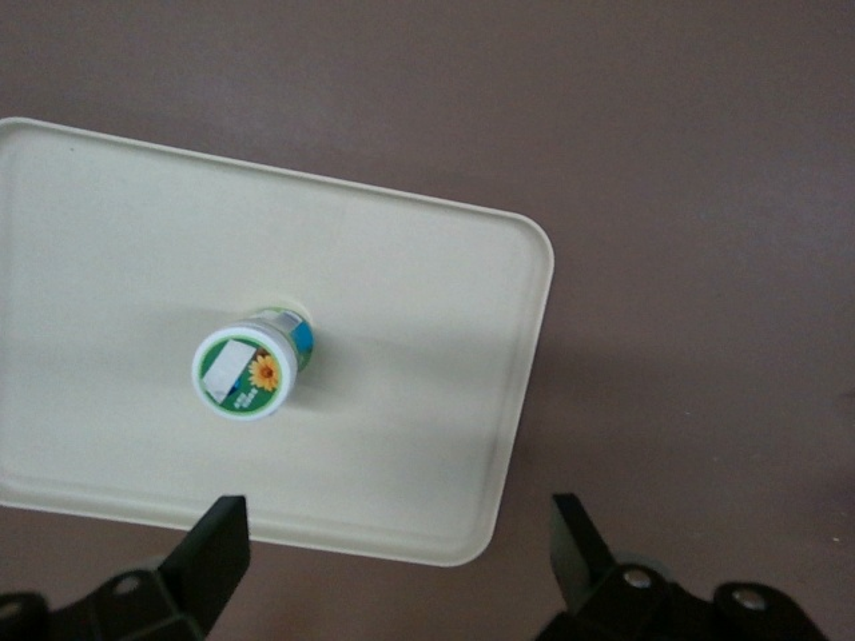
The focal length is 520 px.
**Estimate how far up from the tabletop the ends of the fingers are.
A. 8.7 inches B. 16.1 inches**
A.

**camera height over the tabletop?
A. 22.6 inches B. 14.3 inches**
B.

